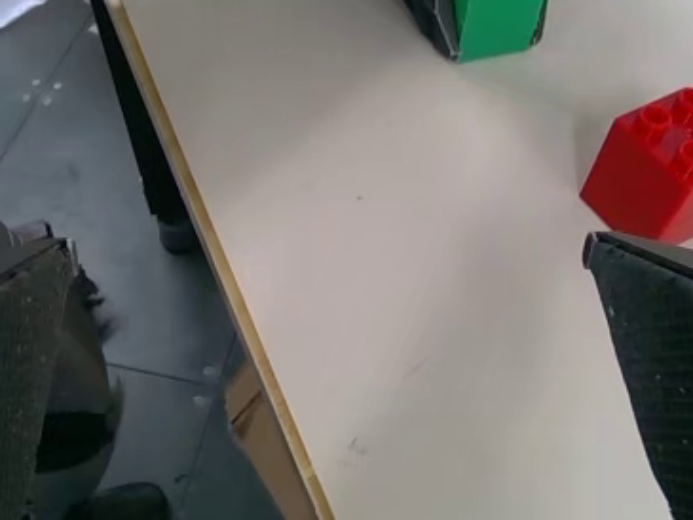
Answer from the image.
### What's the straight distance from the spot at pixel (160, 80) over to the spot at pixel (329, 25) (inches)? Just the number.
2.8

### What's the straight distance from the spot at pixel (283, 183) over to the spot at pixel (164, 475) (inches)? Just the number.
29.4

### What's the straight distance from the spot at pixel (378, 185) over to the spot at pixel (238, 99) (inches)? Just the number.
2.5

